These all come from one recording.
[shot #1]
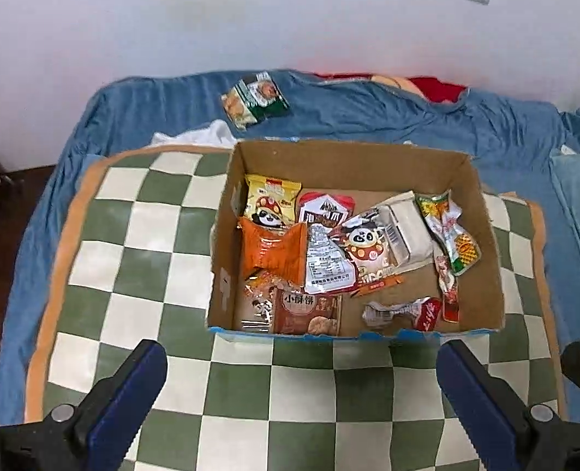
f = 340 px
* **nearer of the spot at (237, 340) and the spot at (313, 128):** the spot at (237, 340)
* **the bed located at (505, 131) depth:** 37 in
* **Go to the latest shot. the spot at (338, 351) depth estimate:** 16 in
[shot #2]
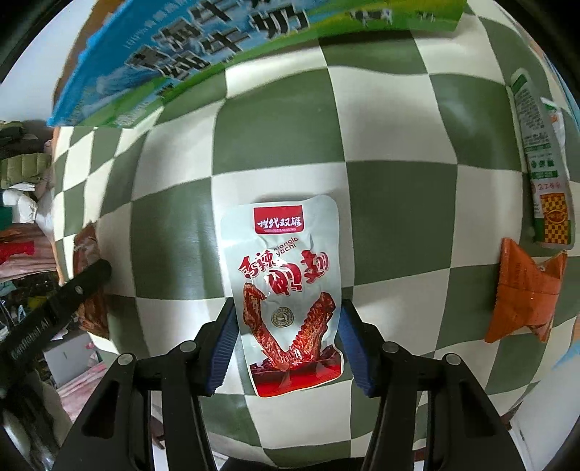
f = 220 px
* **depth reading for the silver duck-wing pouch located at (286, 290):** 4 in
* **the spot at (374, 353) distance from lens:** 3 in
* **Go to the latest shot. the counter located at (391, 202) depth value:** 5 in
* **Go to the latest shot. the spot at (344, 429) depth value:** 6 in
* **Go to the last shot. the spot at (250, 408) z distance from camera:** 6 in
